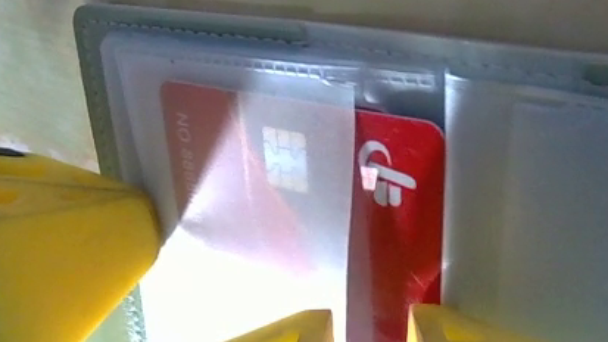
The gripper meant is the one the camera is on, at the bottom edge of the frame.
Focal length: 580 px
### The red credit card at <395, 248> — how far ahead of the fingertips along the approach axis, in meters?
About 0.005 meters

### Q: lateral offset of the red credit card at <395, 248> from the end effector's fingertips. (Unit: meters)
0.004 meters right

### I'd like to know the vertical offset, gripper frame, from my fingers' line to the red credit card at <395, 248>. (Unit: meters)
0.013 meters up

